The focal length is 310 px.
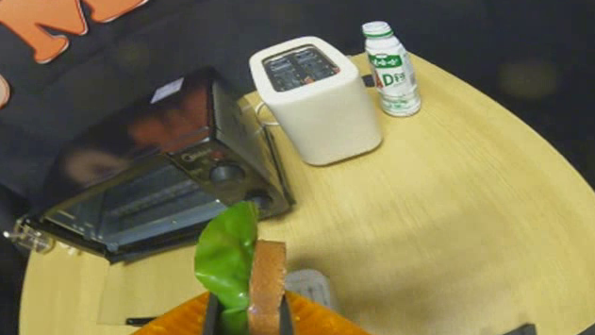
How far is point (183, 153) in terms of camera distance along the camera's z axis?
10.87 inches

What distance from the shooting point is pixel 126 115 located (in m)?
0.393

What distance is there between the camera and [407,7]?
63.9cm

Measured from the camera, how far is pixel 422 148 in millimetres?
407

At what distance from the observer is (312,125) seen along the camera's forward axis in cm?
37.9

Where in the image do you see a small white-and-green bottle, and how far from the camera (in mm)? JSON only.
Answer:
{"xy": [392, 69], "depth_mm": 393}

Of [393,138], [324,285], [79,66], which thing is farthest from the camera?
[79,66]

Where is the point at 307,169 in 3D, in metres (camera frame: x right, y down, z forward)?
(0.016, 0.003, 0.459)

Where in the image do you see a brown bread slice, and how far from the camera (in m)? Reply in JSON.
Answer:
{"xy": [265, 300], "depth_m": 0.120}

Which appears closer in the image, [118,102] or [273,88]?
[273,88]

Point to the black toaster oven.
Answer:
(163, 177)

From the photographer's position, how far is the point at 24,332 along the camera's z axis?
1.393ft

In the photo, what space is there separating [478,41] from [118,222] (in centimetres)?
102.3

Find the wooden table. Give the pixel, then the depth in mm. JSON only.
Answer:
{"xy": [485, 215], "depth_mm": 305}

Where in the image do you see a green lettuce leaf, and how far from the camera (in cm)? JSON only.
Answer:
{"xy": [226, 258], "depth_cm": 13.5}

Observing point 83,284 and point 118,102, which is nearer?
point 83,284

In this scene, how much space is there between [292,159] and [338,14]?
45.0cm

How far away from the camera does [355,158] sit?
441 mm

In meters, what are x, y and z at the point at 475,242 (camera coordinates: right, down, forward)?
(0.200, 0.088, 0.289)

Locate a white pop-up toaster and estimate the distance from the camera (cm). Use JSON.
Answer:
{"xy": [317, 102], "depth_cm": 35.0}

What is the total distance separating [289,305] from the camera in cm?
11.8

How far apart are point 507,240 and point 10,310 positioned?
111.2 cm

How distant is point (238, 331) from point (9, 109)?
0.946m
